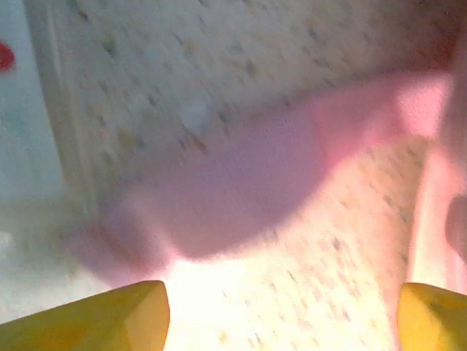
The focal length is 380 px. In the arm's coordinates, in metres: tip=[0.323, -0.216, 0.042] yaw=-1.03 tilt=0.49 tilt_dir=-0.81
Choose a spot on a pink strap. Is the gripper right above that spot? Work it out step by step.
Pink strap: pixel (258, 175)
Where the gripper would land: (236, 241)
Error right in the picture: about 0.007 m
Error up in the picture: about 0.021 m
Picture right, in the arm's axes = (cos(yaw), sin(yaw)) = (cos(-1.03), sin(-1.03)) = (0.515, -0.857)
Picture up, in the arm's axes = (-sin(yaw), cos(yaw)) = (0.857, 0.515)
Move = error right * picture right + error up * picture up = 0.007 * (0.515, -0.857) + 0.021 * (0.857, 0.515) = (0.022, 0.005) m
Goal = tip + move = (0.323, -0.216) + (0.022, 0.005) = (0.345, -0.211) m
Distance to move = sqrt(0.022^2 + 0.005^2) = 0.023 m
Lined up (within 0.02 m)? 0.023 >= 0.02, so no
